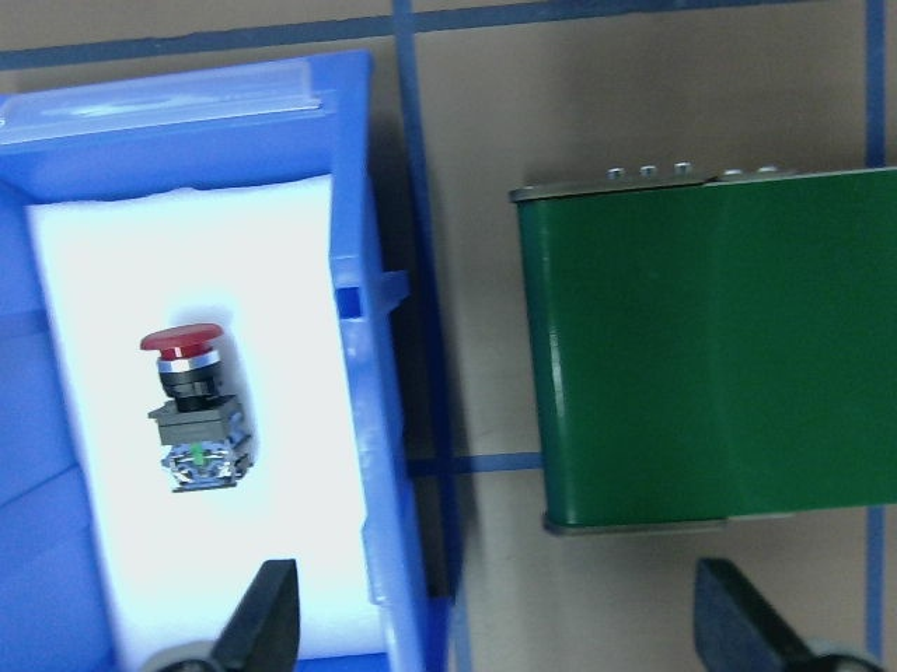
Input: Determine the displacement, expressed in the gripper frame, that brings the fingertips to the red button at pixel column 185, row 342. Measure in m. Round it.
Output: 0.14 meters to the left, 0.04 meters up and 0.14 meters forward
